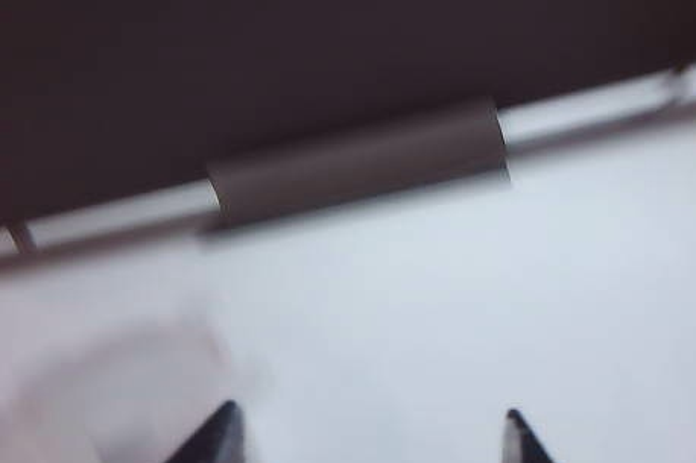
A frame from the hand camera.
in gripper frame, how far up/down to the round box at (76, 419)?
It's 30.3 cm down.
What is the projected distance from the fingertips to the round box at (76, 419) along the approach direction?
Approx. 21.9 cm.
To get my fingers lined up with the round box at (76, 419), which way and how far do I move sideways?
It comes to 22.5 cm to the left.
